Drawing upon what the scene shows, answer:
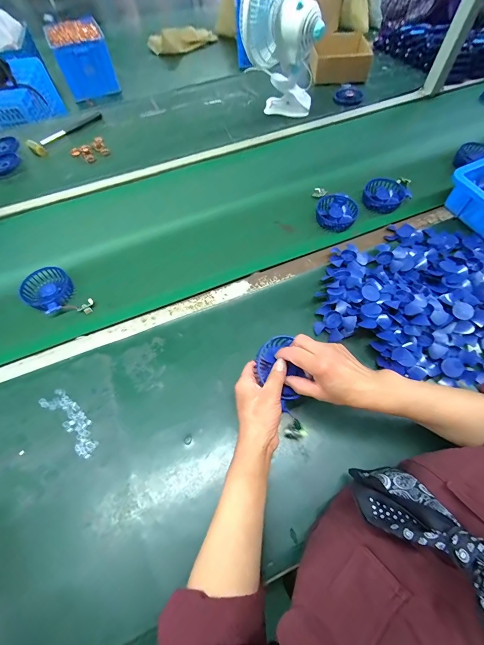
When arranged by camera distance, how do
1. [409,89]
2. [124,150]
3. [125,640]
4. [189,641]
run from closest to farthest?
[189,641] → [125,640] → [124,150] → [409,89]

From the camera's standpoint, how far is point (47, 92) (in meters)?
1.388

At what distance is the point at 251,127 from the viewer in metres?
0.876

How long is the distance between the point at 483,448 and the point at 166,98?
1.199m

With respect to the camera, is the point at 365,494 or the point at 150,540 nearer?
the point at 365,494

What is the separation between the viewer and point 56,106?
4.710 feet

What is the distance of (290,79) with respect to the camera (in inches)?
33.00

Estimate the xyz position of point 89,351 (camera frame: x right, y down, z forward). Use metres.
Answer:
(-0.268, 0.050, 0.511)

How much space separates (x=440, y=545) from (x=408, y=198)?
671mm

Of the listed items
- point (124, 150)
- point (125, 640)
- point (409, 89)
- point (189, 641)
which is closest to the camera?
point (189, 641)

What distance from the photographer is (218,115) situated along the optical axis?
890 millimetres

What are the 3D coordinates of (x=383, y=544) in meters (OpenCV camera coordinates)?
(0.124, 0.195, 0.255)

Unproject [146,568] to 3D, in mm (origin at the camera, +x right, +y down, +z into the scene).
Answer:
(-121, 311, 367)

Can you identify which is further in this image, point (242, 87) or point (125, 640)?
point (242, 87)

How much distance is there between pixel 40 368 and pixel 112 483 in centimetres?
23.4

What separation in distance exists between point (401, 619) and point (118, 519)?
1.115 feet

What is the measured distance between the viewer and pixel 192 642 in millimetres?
284

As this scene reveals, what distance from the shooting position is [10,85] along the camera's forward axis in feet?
3.940

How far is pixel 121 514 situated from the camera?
0.393m

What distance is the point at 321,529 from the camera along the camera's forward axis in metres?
0.316

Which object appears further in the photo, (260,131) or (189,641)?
(260,131)

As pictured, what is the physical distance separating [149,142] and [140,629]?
3.371 ft
